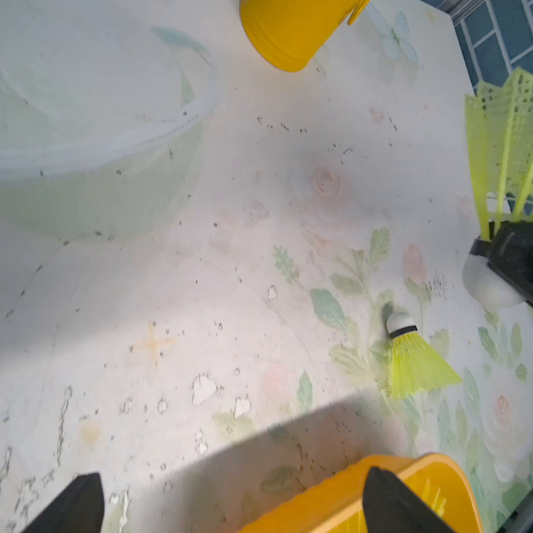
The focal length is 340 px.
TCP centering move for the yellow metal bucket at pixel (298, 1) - 5.8 centimetres right, 16.3 centimetres up
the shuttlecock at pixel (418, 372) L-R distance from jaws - 17.3 centimetres right
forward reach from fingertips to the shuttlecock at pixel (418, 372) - 18.2 centimetres
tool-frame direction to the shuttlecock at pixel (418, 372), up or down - down
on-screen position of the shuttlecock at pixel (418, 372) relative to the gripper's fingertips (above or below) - above
